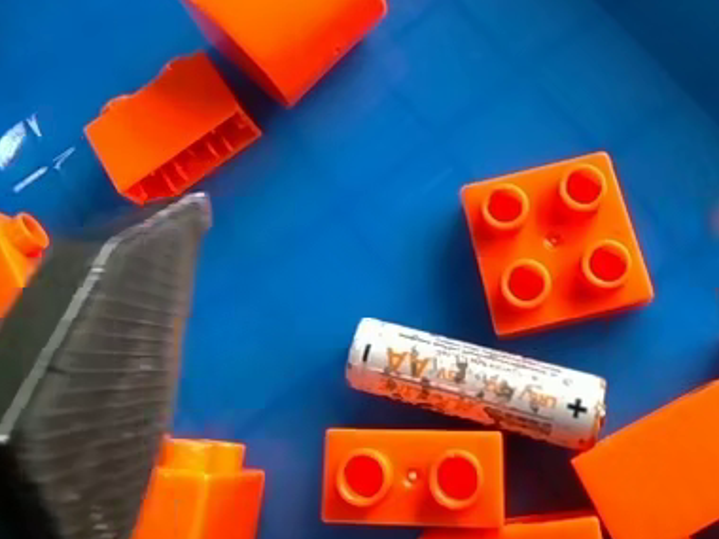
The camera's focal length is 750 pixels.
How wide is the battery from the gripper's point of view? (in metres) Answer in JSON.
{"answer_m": 0.013}
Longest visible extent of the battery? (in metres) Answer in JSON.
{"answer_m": 0.047}
